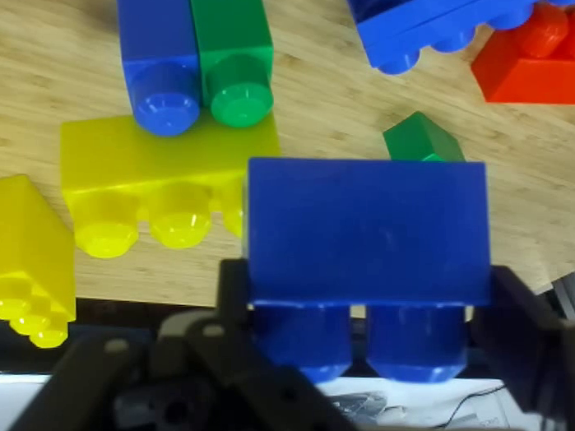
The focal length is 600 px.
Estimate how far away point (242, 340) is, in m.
0.120
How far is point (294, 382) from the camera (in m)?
0.097
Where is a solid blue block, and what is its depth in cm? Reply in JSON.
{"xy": [364, 228], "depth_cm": 15.4}
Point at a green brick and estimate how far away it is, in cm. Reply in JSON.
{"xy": [233, 36], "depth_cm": 24.9}
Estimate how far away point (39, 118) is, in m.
0.369
